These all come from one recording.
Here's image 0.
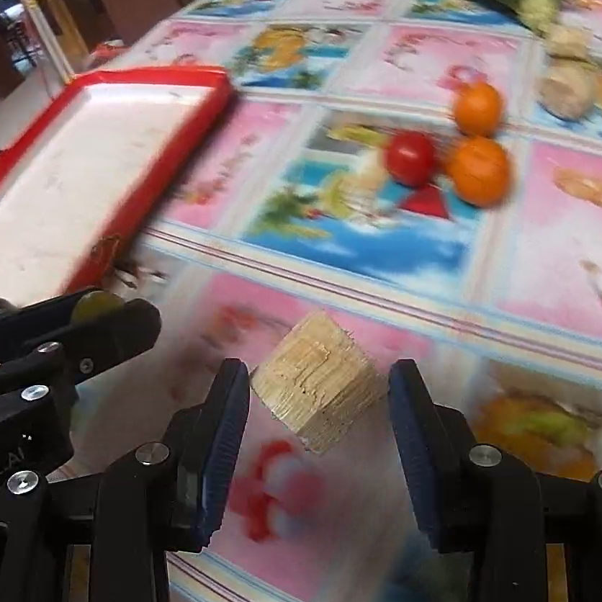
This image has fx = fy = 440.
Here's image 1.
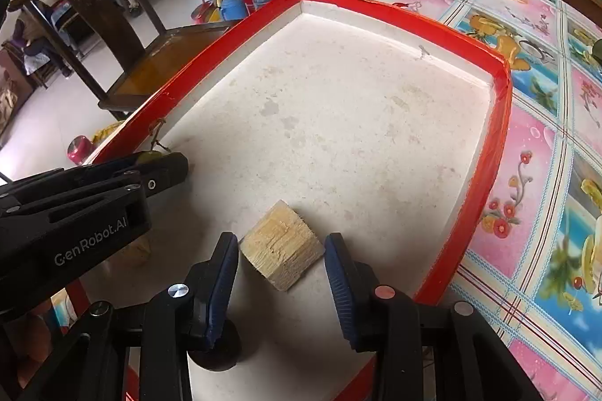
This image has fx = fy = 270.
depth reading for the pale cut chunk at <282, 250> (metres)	0.11
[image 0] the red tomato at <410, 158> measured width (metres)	0.03
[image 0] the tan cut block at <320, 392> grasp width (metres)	0.03
